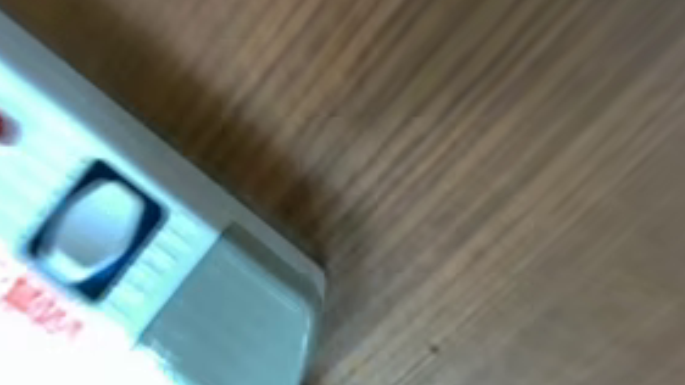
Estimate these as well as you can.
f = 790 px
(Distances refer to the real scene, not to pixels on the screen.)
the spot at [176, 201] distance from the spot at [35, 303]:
3.0 cm
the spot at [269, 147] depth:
14.8 cm
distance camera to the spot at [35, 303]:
13.5 cm
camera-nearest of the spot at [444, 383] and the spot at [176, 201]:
the spot at [176, 201]
